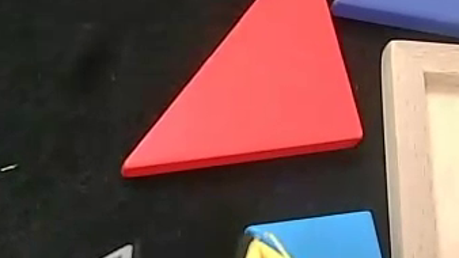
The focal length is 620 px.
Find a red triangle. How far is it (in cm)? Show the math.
Pixel: (268, 95)
Edges: (212, 55), (327, 150)
Span in the image = sqrt((327 - 212)^2 + (150 - 55)^2) = 149 px
True span: about 4.1 cm
Depth = focal length * true span / span in the image = 620 * 4.1 / 149 = 17.1 cm
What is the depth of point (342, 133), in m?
0.167
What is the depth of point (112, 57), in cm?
18.2
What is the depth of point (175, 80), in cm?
18.1
